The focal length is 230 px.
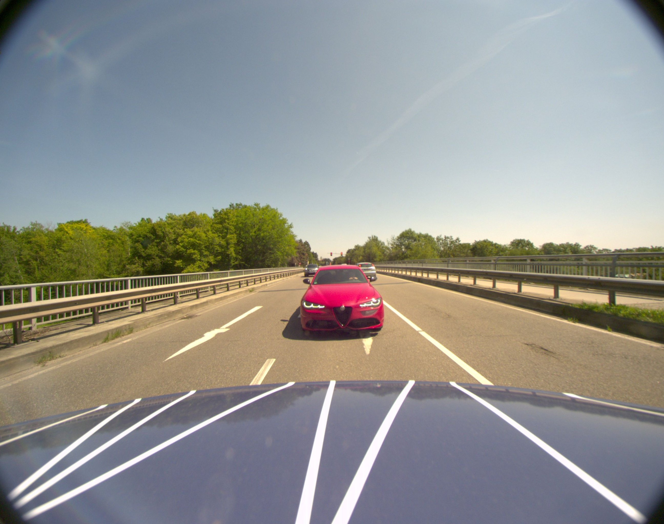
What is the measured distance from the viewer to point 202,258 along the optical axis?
119 feet

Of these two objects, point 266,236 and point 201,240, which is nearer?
point 201,240

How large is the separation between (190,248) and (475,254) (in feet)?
214

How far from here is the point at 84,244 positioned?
34892mm

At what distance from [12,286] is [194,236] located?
29706 mm

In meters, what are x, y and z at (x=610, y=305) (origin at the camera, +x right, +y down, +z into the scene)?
(7.69, 1.12, 6.46)

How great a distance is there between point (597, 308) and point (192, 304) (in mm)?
12741

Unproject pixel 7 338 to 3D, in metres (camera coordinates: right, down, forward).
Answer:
(-5.58, 1.25, 3.98)

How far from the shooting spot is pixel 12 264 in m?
36.6

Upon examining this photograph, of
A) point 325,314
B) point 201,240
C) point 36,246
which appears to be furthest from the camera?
point 36,246

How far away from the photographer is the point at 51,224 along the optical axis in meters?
50.8

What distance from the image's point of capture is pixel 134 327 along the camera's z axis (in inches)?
227

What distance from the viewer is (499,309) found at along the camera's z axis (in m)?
7.35

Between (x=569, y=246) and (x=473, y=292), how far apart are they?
93.2 meters

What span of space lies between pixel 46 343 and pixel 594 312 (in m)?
12.1

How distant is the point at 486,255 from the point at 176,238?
6703 cm

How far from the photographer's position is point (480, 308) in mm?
7656

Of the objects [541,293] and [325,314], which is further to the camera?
[541,293]

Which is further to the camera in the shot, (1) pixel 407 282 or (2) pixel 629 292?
(1) pixel 407 282

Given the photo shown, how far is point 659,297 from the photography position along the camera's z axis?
433cm

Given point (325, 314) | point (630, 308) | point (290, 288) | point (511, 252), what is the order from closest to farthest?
point (325, 314) → point (630, 308) → point (290, 288) → point (511, 252)

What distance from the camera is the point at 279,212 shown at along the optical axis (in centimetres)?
5207

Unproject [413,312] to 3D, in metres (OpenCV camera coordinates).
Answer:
(2.50, 1.50, 7.25)
